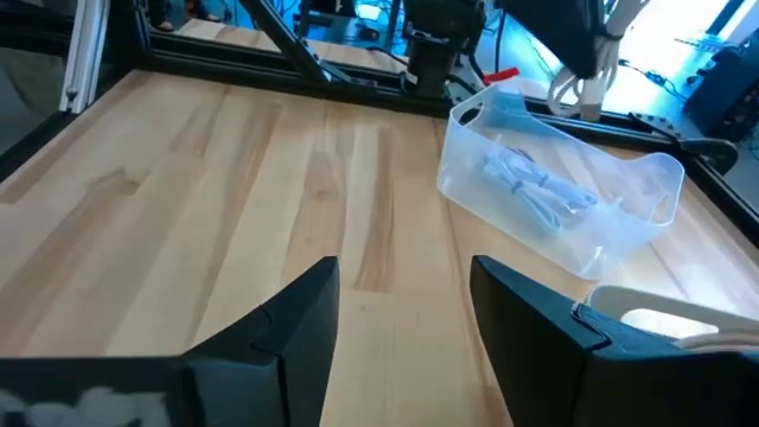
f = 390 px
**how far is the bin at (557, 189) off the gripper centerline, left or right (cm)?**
right: 13.2 cm

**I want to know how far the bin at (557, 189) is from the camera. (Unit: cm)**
30.5 cm

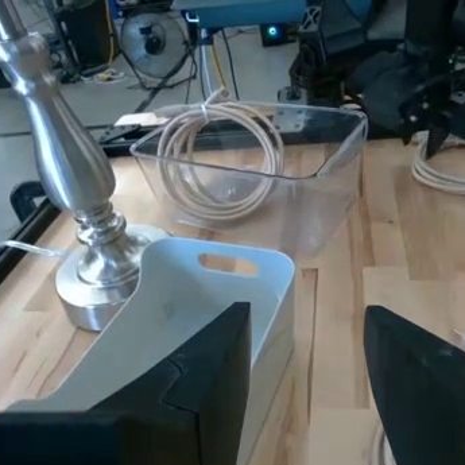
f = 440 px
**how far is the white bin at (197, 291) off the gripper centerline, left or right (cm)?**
left: 7.5 cm

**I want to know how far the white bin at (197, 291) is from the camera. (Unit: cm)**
39.7 cm

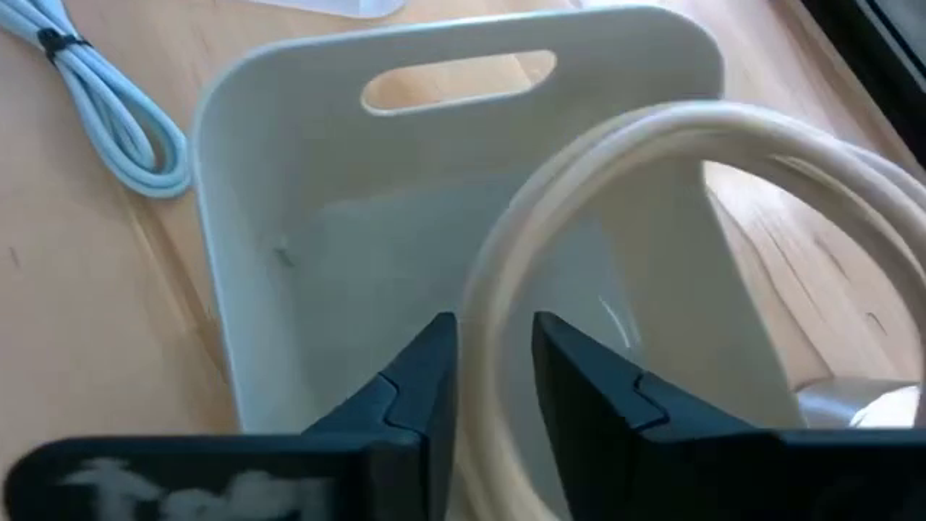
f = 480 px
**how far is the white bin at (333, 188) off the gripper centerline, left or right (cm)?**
left: 5.1 cm

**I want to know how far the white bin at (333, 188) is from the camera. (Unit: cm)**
15.1 cm

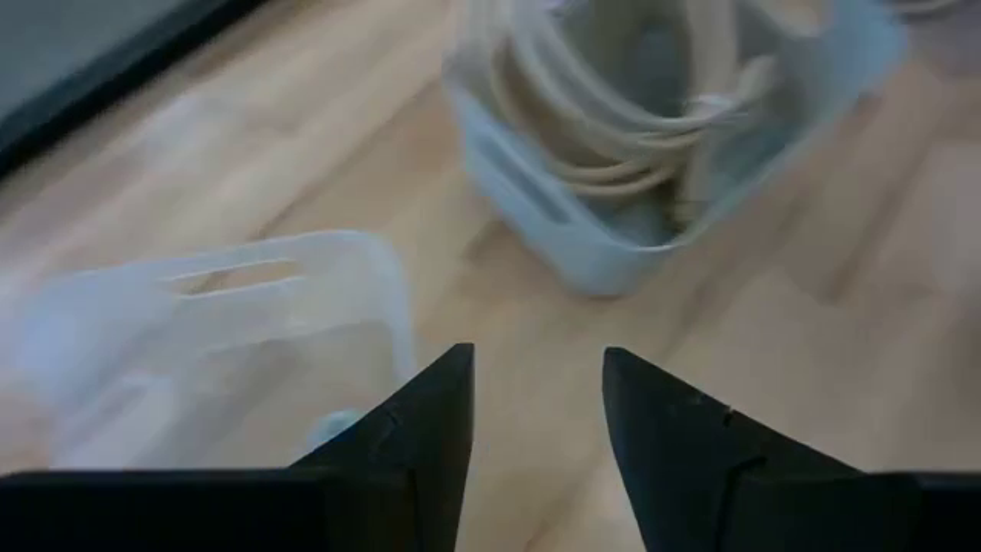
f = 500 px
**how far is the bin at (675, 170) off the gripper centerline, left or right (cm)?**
right: 8.5 cm

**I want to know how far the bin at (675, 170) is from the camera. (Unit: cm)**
26.4 cm

